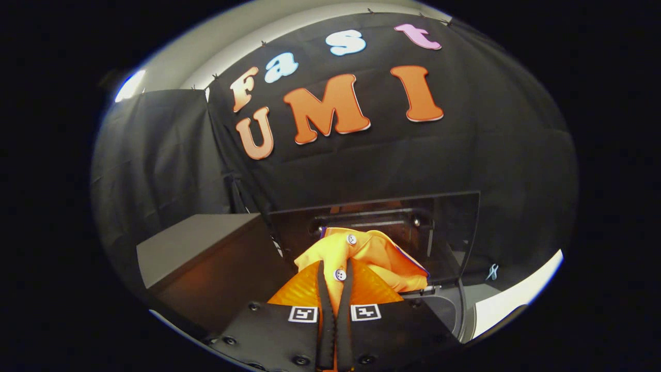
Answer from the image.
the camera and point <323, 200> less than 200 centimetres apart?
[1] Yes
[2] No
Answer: 1
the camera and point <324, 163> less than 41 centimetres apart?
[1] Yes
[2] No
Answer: 2
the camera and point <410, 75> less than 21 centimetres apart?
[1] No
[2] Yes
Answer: 1
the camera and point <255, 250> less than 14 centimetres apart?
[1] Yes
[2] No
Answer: 2
